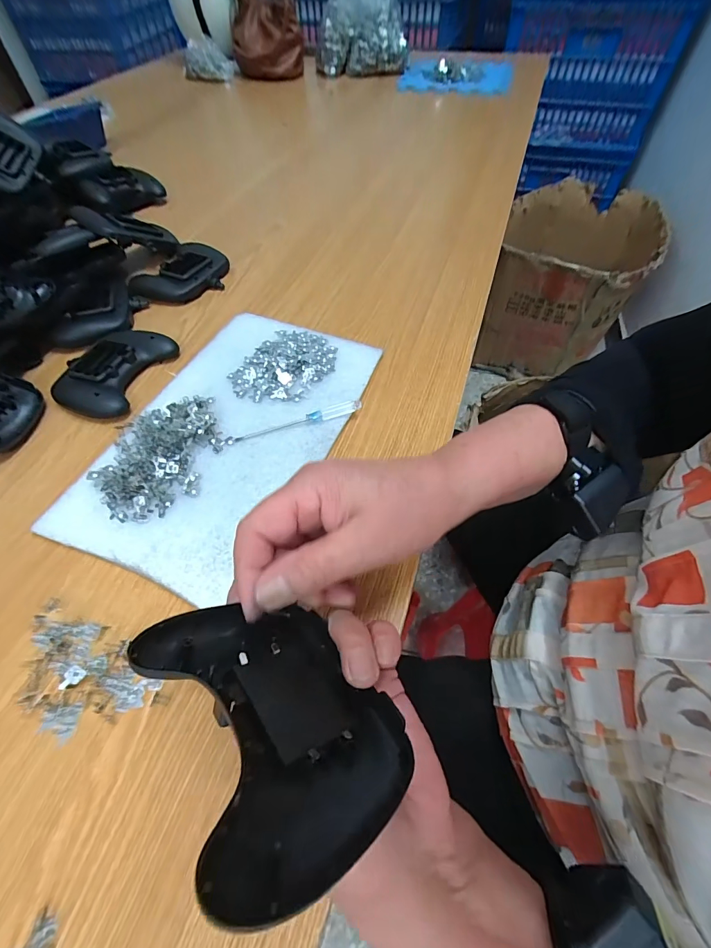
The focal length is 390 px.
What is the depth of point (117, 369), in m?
0.404
